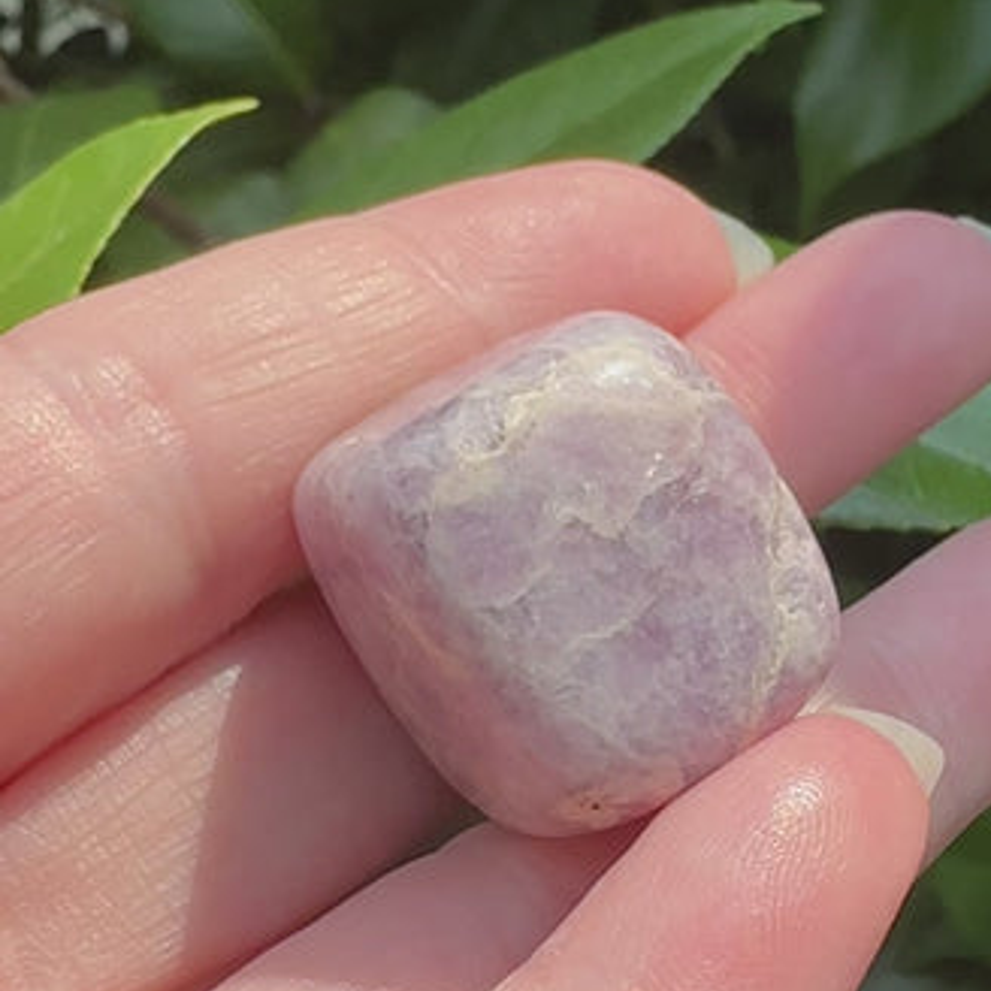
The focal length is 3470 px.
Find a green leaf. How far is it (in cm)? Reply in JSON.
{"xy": [578, 107], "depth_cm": 33.5}
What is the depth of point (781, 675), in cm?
31.2
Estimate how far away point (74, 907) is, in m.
0.323
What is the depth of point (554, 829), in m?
0.317
